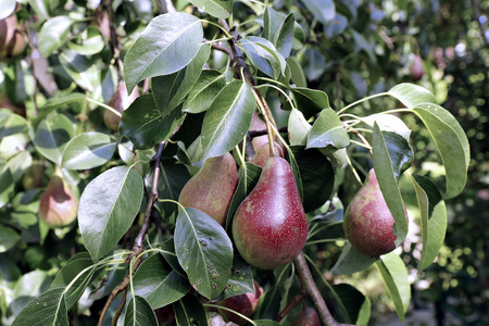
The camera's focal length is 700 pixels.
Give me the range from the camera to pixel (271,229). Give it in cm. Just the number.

56.7

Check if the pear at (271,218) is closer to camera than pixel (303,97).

Yes.

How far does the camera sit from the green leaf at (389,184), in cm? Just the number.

54.4

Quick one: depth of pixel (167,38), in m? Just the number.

0.572

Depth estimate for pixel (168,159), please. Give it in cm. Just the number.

72.8

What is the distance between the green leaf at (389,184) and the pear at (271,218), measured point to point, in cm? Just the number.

10.0

